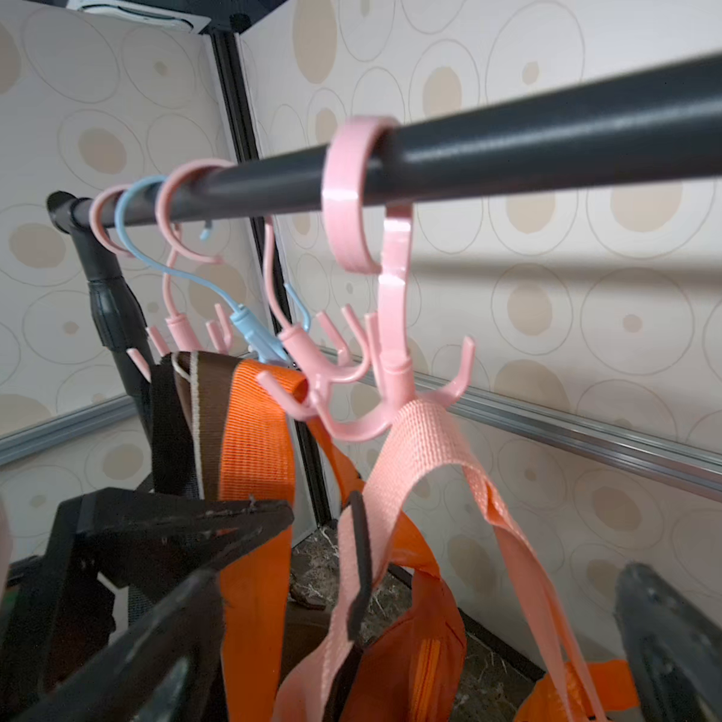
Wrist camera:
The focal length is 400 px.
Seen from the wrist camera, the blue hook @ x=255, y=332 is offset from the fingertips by 10 cm to the left.
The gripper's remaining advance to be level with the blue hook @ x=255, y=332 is 16 cm.
